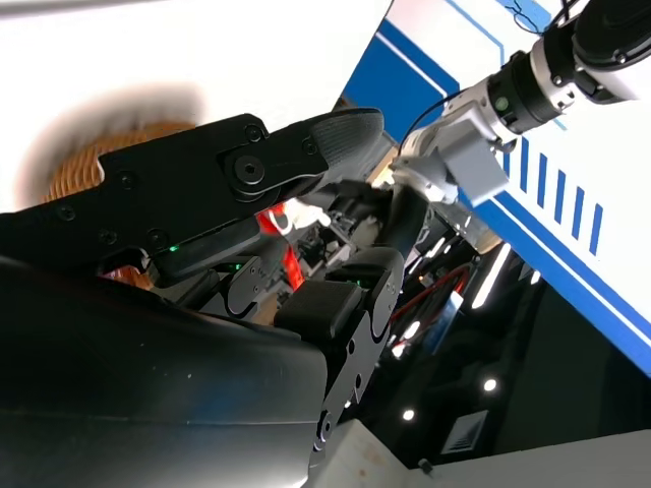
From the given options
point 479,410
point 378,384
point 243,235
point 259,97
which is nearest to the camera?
point 243,235

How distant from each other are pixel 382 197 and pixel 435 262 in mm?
4755

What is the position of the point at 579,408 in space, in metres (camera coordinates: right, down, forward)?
(1.596, 1.027, 2.518)

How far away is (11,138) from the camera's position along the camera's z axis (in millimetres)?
267

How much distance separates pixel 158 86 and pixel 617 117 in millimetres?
1089

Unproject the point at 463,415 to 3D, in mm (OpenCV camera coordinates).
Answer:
(1055, 1316, 3108)

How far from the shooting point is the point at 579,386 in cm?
264.3

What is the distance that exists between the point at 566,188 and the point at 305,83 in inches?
36.65

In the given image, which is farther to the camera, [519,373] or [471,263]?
[471,263]

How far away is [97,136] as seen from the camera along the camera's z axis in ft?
1.056

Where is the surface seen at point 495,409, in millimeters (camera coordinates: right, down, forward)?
(1242, 1204, 2946)

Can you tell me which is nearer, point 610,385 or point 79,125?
point 79,125

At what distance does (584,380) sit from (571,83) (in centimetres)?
294.1

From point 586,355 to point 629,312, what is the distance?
195.8 centimetres

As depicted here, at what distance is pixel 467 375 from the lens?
3.434 m

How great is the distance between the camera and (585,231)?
116.3cm

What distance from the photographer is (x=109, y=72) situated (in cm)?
29.8

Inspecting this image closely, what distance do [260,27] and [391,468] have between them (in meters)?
3.009

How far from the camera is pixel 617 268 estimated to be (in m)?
1.151

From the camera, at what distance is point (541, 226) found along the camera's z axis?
1231 mm

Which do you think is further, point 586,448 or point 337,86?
point 586,448

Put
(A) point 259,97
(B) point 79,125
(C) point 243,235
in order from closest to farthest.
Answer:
(C) point 243,235
(B) point 79,125
(A) point 259,97

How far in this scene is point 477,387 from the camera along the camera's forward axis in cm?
325.2
